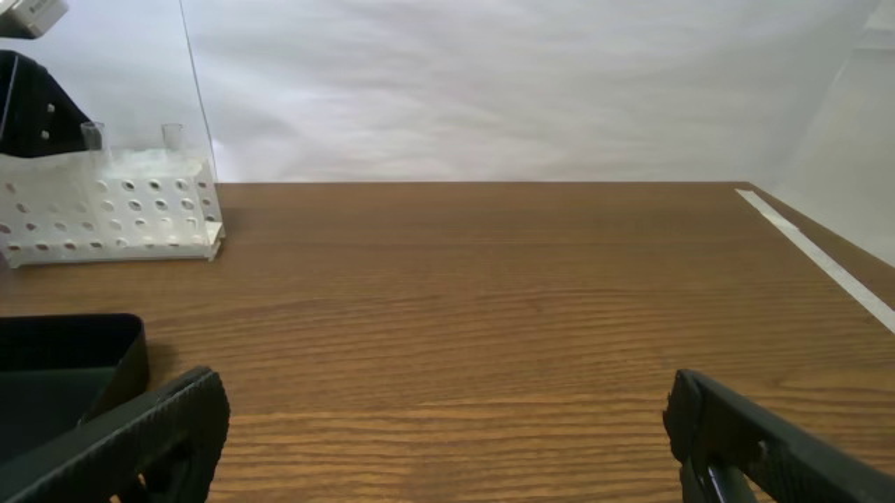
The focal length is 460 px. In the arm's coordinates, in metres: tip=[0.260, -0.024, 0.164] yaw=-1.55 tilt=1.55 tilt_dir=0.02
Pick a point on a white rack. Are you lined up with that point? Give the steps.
White rack: at (129, 210)
Spot straight below the gripper: below the picture
Error right in the picture ≈ -0.284 m
Error up in the picture ≈ 0.296 m
Picture right, in the arm's axes = (cos(yaw), sin(yaw)) = (cos(-1.55), sin(-1.55)) = (0.021, -1.000)
Picture up, in the arm's axes = (-sin(yaw), cos(yaw)) = (1.000, 0.021)
Move = error right × picture right + error up × picture up = -0.284 × (0.021, -1.000) + 0.296 × (1.000, 0.021) = (0.290, 0.290) m
Target = tip + move = (0.260, -0.024) + (0.290, 0.290) = (0.550, 0.266) m
Distance to move = √(0.290² + 0.290²) = 0.410 m
Lined up (within 0.02 m)? 0.410 ≥ 0.02, so no
